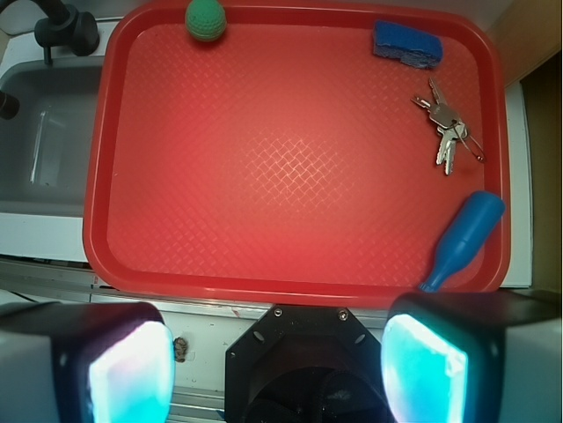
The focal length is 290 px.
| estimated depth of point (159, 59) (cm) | 31.6 |
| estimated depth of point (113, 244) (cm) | 29.8 |
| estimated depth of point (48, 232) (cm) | 32.0 |
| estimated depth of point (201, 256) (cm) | 29.6 |
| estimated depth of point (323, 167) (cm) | 30.4 |
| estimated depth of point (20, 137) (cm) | 33.3 |
